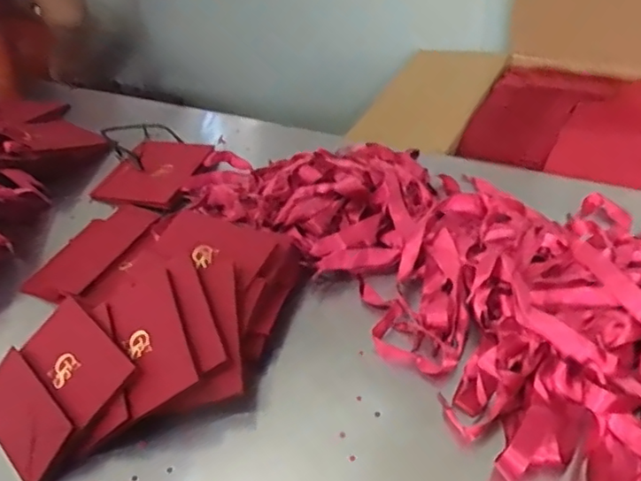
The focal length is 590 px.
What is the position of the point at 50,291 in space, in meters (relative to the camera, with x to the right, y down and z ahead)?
(-0.306, 0.058, 0.672)

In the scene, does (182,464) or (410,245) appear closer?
(182,464)

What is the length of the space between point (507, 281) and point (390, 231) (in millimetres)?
148

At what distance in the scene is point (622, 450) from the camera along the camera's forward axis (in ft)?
1.62

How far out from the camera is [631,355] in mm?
550

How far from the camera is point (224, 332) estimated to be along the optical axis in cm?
56.3

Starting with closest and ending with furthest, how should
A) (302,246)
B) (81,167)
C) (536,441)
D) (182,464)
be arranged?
1. (536,441)
2. (182,464)
3. (302,246)
4. (81,167)

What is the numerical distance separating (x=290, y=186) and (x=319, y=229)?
0.12 m

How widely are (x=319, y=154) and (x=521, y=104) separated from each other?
42.4 centimetres

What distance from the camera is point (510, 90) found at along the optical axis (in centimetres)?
101.1

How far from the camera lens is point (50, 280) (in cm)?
68.4

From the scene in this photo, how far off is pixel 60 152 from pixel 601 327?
0.73m

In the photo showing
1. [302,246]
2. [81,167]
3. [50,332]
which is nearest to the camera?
[50,332]

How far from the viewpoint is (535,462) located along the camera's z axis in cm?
48.0

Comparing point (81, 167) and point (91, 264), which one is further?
point (81, 167)

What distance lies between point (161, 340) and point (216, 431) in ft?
0.34

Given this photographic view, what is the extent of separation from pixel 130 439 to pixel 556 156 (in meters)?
0.70

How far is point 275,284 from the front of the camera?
2.040 ft

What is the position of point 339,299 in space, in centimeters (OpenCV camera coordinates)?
(2.1, 6.6, 66.9)

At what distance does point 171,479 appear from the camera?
52.4 centimetres

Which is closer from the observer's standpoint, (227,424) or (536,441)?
(536,441)

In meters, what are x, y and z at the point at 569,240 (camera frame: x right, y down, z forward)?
(0.268, 0.000, 0.639)

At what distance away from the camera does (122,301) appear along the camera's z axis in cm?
62.0
